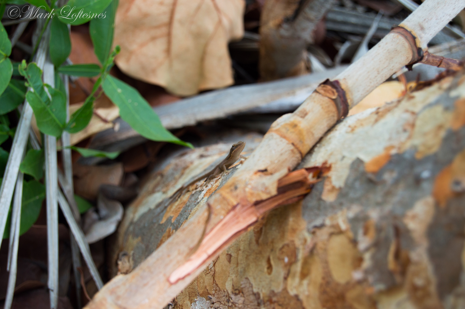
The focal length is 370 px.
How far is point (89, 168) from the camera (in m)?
0.459
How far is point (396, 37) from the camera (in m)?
0.232
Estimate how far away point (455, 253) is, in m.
0.171
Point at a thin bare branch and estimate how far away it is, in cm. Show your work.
Location: (79, 239)
Endpoints: (58, 191), (101, 288)
Span in pixels = √((101 − 58)² + (288 − 191)²) = 106 px
Actual span ≈ 10.9 cm
Depth = focal length × actual span ÷ span in pixels = 370 × 10.9 ÷ 106 = 38.0 cm
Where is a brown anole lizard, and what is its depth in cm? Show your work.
Location: (217, 168)
Endpoints: (168, 203), (244, 146)
Span in pixels = √((244 − 168)² + (203 − 146)²) = 95 px
Actual span ≈ 8.0 cm
Depth = focal length × actual span ÷ span in pixels = 370 × 8.0 ÷ 95 = 31.2 cm
